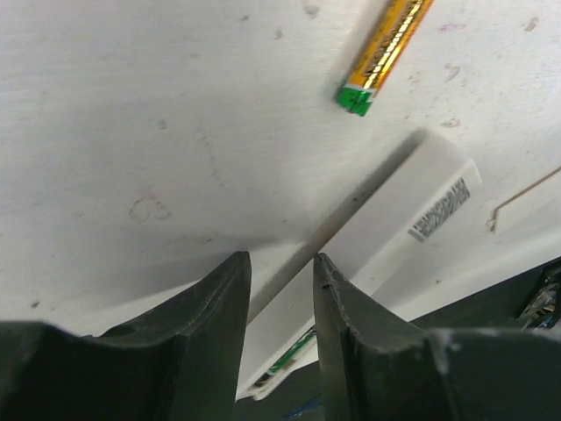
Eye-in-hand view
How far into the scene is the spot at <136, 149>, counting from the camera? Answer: About 10.7 cm
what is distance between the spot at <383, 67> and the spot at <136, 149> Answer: About 7.6 cm
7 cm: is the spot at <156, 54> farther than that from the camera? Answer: Yes
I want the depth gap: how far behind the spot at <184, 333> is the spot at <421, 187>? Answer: About 6.9 cm
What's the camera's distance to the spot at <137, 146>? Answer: About 10.6 cm
